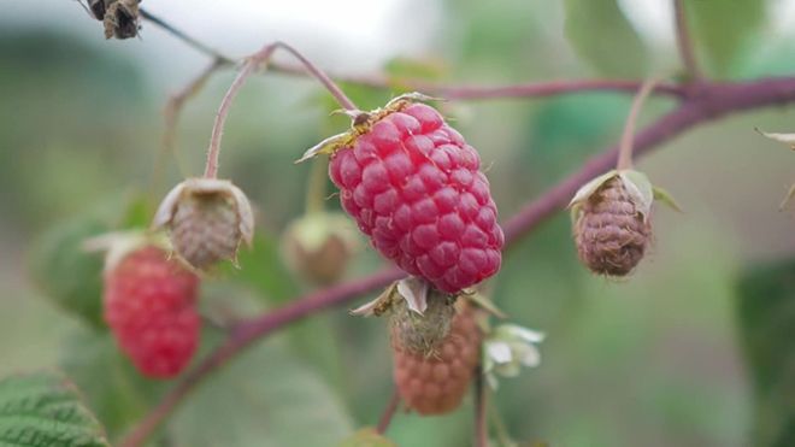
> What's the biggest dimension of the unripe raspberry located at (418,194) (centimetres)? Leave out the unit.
2.5
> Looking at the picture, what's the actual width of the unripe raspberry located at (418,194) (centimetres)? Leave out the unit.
1.7
